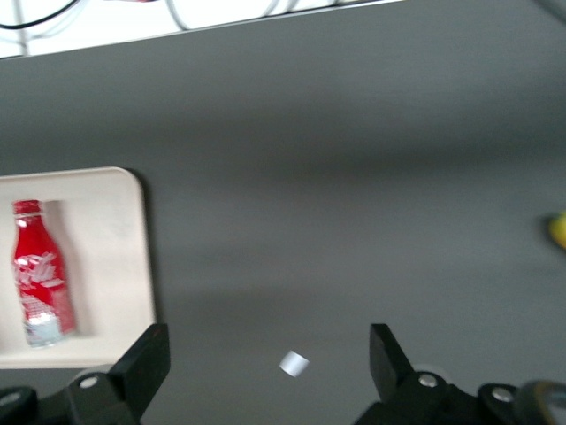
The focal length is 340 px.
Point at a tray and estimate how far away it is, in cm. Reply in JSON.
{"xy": [116, 257], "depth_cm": 45.4}
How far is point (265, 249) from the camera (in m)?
0.43
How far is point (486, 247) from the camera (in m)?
0.41
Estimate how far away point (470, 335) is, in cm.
41.4
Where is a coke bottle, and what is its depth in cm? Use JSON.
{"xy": [36, 282], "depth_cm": 41.8}
